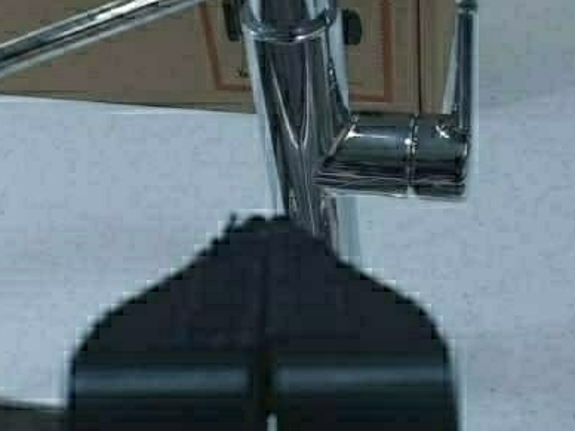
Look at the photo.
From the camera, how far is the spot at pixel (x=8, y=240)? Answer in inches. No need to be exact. 27 inches
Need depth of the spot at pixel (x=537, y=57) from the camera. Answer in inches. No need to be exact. 31 inches
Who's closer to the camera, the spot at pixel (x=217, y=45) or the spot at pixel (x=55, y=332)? the spot at pixel (x=55, y=332)
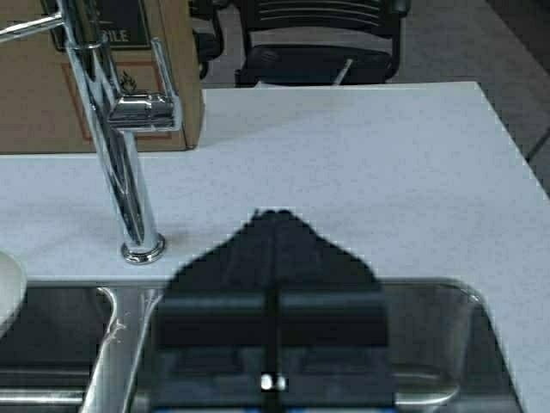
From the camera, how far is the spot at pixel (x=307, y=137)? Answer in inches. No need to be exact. 36 inches
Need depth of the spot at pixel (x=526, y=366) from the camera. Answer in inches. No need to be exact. 21 inches
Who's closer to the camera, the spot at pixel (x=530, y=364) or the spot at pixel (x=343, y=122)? the spot at pixel (x=530, y=364)
